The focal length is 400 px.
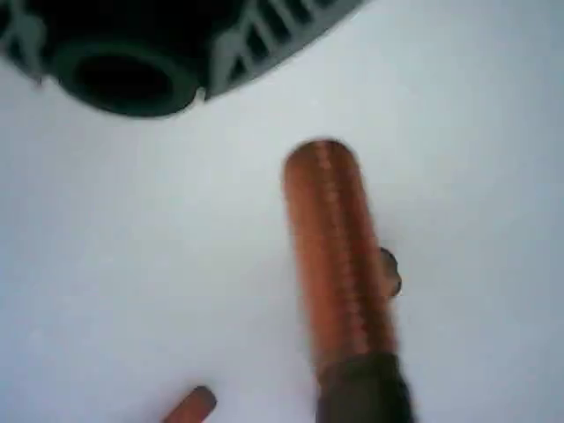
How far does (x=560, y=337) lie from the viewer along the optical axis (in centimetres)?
21.5
